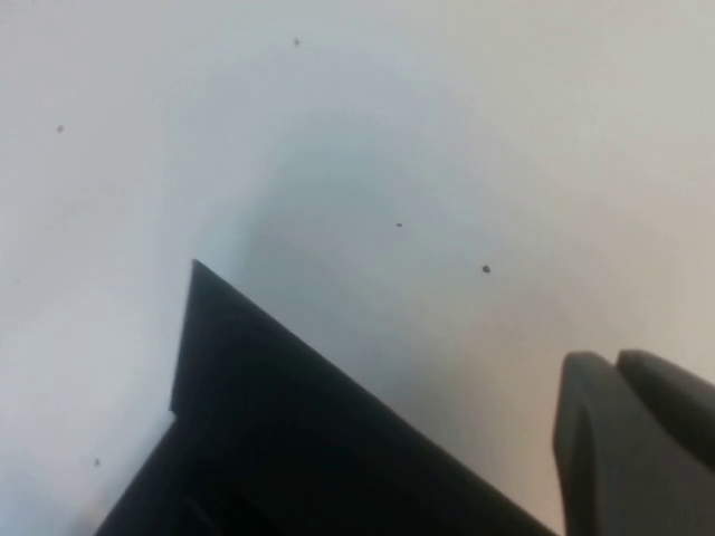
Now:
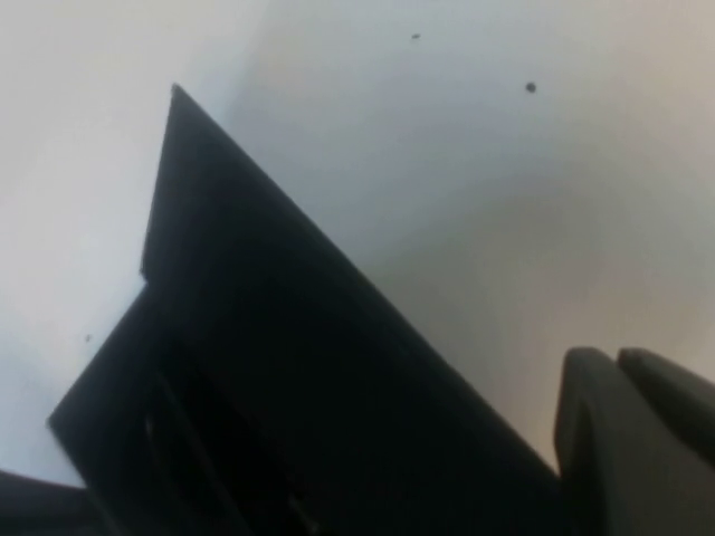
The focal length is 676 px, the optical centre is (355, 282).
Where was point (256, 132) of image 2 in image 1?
[258, 288]
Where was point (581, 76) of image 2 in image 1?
[520, 263]
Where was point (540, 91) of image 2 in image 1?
[493, 271]
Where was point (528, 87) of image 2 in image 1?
[484, 269]
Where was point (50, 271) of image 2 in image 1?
[56, 402]
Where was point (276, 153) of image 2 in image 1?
[275, 306]
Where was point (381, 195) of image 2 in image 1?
[365, 344]
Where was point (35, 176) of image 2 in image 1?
[47, 316]
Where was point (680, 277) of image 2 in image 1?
hidden
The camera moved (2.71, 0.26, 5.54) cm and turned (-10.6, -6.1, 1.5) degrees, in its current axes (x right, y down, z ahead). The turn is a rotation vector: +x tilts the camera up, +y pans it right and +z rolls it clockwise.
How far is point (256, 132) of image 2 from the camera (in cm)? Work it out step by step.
Match in image 1: (258, 288)
Lens distortion: small
With the camera's turn undone = (258, 288) rotated by (10.6, 6.1, -1.5) degrees = (328, 164)
Disparity in x = 328 − 256 = 72 px
Pixels from centre = 328 − 355 = -27 px
Depth = (focal length × move right − pixels from centre × move ahead) / disparity = (676 × 2.71 − (-27) × 5.54) / 72 = (1831.96 − (-149.58)) / 72 = 1981.54 / 72 = 27.5 cm
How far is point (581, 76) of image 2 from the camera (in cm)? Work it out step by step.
Match in image 1: (520, 263)
Lens distortion: small
With the camera's turn undone = (520, 263) rotated by (10.6, 6.1, -1.5) degrees = (601, 127)
Disparity in y = 127 − 76 = 51 px
Pixels from centre = 127 − 282 = -155 px
Depth = (focal length × move down − pixels from centre × move ahead) / disparity = (676 × 0.26 − (-155) × 5.54) / 51 = (175.76 − (-858.7)) / 51 = 1034.46 / 51 = 20.3 cm
